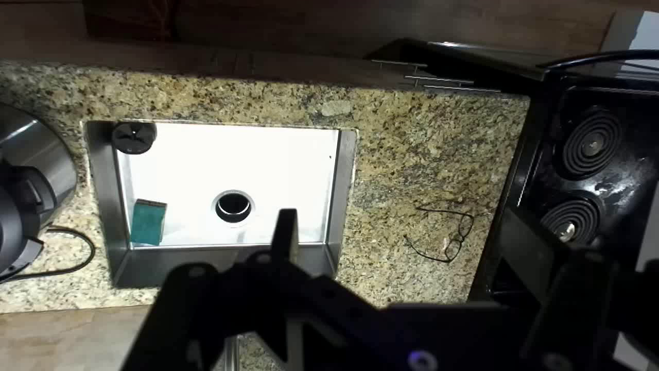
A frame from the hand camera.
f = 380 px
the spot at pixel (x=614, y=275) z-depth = 11.0 cm.
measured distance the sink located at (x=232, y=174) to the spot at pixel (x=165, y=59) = 30.0 cm.
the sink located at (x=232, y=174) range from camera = 94.8 cm.
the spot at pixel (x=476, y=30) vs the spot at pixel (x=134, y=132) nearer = The spot at pixel (x=134, y=132).
